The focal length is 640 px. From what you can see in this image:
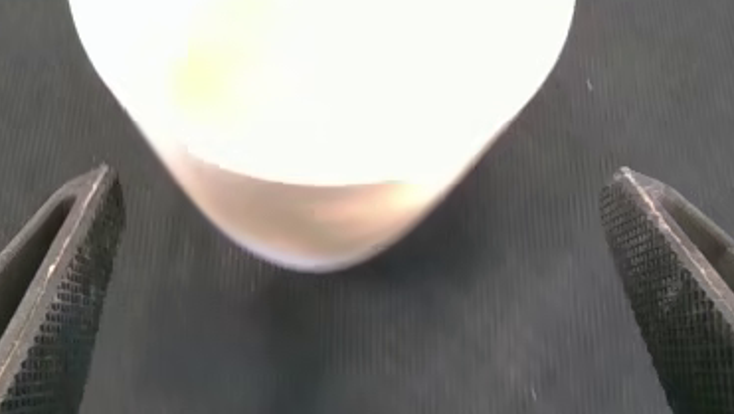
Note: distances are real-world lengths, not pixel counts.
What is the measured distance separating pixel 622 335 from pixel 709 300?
0.091 metres

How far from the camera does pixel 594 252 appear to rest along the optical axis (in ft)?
0.611

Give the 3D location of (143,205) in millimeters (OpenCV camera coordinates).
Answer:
(-64, -1, 176)

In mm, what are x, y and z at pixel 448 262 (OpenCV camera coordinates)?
(22, 16, 181)

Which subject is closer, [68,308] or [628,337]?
[68,308]

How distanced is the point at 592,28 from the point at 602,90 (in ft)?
0.072

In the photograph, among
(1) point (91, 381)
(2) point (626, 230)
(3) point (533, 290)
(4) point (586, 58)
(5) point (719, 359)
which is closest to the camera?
(5) point (719, 359)

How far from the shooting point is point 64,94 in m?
0.184

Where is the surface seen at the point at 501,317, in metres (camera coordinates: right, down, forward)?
(0.036, 0.030, 0.177)

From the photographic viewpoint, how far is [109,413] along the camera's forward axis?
6.22 inches

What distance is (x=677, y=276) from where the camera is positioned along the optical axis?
101 mm

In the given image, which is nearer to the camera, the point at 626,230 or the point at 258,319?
the point at 626,230

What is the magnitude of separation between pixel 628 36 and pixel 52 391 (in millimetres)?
195

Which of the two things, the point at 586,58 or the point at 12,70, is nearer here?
the point at 12,70

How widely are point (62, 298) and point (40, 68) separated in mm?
123

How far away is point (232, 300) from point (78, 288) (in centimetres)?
7.5

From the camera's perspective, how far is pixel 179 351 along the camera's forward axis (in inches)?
6.48

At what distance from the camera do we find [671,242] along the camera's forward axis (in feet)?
0.339

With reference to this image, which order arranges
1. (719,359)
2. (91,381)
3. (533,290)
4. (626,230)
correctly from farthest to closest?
(533,290) > (91,381) > (626,230) > (719,359)

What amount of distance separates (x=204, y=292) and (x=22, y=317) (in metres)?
0.087

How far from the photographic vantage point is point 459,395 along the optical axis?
170mm

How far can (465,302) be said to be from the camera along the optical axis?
17.8cm

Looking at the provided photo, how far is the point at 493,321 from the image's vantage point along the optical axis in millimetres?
177
